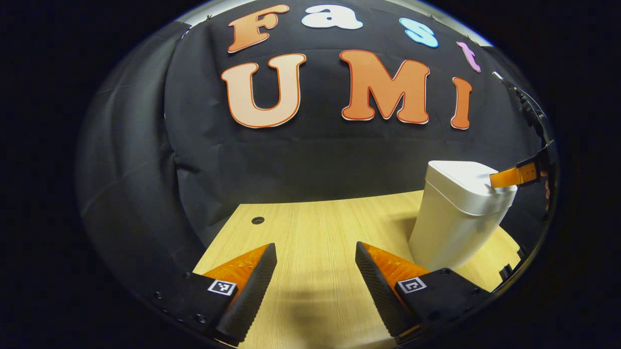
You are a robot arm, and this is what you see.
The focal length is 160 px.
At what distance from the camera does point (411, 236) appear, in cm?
40.0 centimeters
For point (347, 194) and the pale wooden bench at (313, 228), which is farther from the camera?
point (347, 194)
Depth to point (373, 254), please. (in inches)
4.3 inches
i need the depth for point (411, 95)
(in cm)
44.5 centimeters
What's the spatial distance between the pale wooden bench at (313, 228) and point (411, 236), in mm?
346 millimeters
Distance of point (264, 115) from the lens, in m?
0.502 meters
